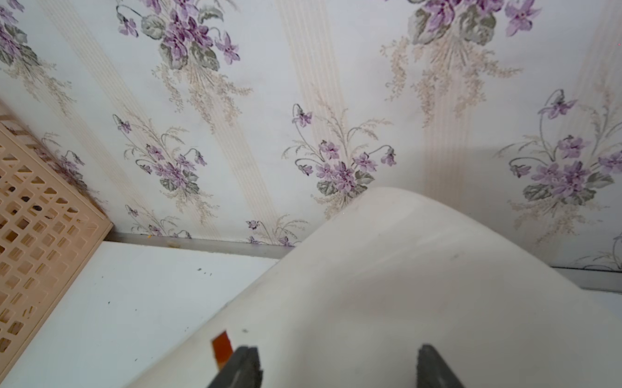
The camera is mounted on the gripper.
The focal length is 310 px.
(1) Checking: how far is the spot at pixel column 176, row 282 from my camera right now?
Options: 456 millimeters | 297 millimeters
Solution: 456 millimeters
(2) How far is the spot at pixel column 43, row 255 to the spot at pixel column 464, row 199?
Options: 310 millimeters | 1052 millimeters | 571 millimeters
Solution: 571 millimeters
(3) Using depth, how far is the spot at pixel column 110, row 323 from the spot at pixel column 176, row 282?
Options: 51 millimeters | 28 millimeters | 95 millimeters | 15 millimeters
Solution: 95 millimeters
